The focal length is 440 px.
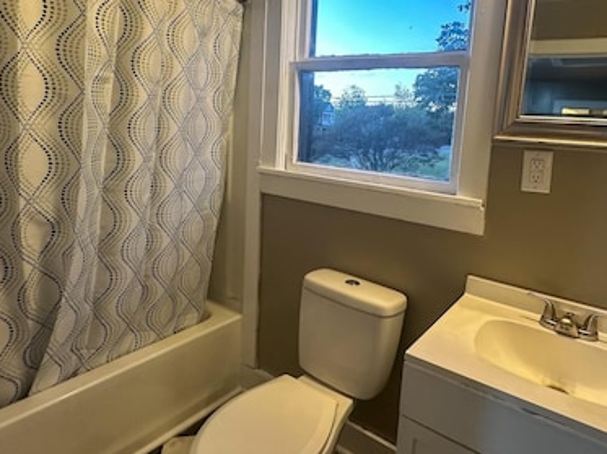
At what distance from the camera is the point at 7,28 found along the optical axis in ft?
3.97

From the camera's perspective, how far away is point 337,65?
1.65m

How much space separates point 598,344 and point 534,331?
154 millimetres

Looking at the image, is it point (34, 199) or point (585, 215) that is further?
point (34, 199)

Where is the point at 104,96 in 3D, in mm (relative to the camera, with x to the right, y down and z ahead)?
(-633, -431, 1450)

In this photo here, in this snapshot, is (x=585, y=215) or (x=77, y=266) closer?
(x=585, y=215)

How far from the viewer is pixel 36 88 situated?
130 cm

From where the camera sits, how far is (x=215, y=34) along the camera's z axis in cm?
170

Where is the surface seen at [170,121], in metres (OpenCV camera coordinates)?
(-0.49, -0.41, 1.66)

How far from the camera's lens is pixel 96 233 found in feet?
5.11

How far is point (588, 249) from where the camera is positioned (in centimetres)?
116

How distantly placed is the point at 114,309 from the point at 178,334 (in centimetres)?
31

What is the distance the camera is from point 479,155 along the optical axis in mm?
1290

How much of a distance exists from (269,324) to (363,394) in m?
0.60

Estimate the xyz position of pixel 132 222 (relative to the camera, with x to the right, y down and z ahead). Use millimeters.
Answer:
(-604, -30, 1654)

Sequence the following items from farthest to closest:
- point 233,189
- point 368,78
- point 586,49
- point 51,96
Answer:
point 233,189, point 368,78, point 51,96, point 586,49

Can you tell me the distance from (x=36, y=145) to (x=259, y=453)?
3.49 feet

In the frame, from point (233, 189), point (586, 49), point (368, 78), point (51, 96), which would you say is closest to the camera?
point (586, 49)

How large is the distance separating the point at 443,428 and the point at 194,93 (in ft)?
4.59

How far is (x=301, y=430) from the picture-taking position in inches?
51.9

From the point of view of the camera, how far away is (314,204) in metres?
1.72

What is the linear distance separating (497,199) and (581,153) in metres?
0.26
